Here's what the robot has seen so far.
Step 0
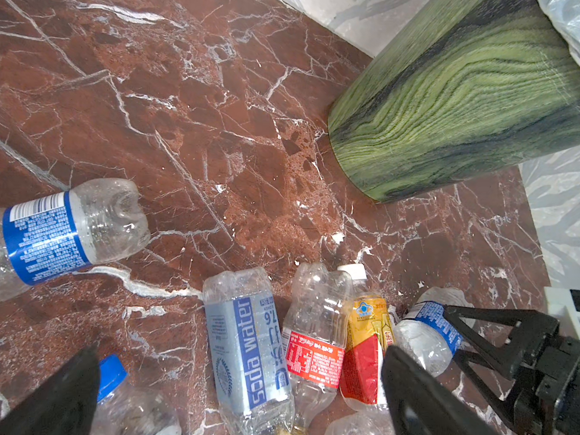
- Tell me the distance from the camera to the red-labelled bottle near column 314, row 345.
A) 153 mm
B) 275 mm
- B
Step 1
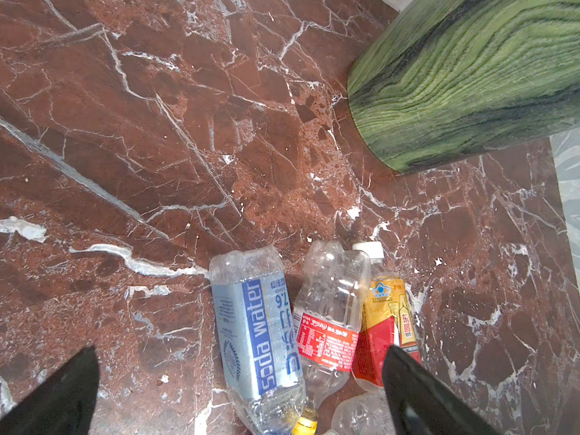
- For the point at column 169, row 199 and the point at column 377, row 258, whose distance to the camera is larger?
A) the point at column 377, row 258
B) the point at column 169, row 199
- A
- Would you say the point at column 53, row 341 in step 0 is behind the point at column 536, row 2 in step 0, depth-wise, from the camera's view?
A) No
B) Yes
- A
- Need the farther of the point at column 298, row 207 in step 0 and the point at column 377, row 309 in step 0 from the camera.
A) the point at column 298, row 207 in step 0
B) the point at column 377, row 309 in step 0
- A
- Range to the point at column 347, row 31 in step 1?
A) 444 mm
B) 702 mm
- A
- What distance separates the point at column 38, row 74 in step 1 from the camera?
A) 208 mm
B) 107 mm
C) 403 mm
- A
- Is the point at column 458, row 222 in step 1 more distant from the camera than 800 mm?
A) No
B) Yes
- A
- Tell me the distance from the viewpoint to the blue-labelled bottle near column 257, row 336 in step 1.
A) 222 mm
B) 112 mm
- A
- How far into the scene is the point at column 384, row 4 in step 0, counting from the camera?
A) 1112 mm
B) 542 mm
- B
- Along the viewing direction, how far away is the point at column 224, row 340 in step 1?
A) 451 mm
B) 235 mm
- B
